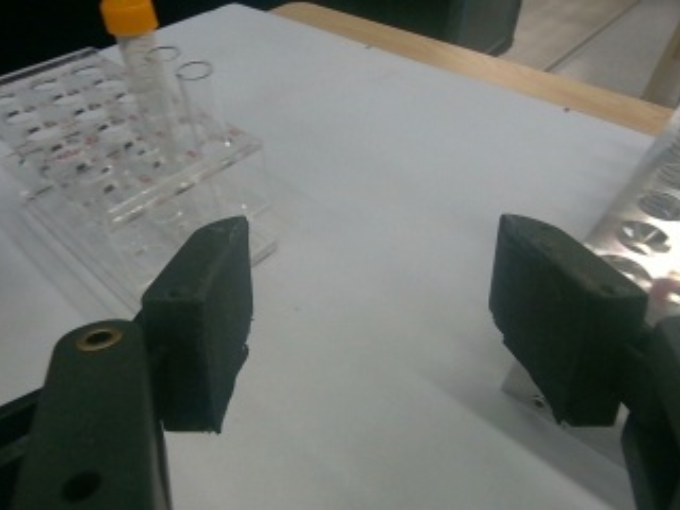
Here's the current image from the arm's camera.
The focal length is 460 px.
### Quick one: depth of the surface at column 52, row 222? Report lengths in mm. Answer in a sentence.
From the lens, the surface at column 52, row 222 is about 279 mm away.

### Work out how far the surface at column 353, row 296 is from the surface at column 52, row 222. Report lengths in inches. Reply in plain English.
Straight-line distance, the surface at column 353, row 296 to the surface at column 52, row 222: 7.5 in.

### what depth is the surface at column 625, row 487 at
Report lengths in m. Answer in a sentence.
Along the camera's viewing axis, the surface at column 625, row 487 is 0.174 m out.

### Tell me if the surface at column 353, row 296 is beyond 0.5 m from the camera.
No.

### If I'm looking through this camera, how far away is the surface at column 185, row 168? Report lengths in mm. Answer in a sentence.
In this image, the depth of the surface at column 185, row 168 is roughly 199 mm.

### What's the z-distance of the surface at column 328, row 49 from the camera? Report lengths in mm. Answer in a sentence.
The estimated depth of the surface at column 328, row 49 from the camera is 448 mm.

